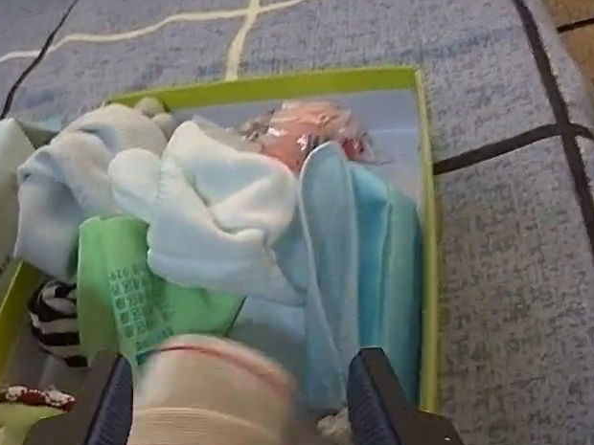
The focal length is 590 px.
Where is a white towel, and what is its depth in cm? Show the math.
Position in the image: (214, 204)
Opposite edges: (196, 286), (223, 141)
Apparent size = √((223 − 196)² + (286 − 141)²) = 147 px
True size ≈ 4.8 cm
Distance from the camera = focal length × true size / apparent size = 590 × 4.8 / 147 = 19.3 cm
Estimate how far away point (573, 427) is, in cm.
14.5
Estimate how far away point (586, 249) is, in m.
0.176
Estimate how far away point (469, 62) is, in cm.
26.2
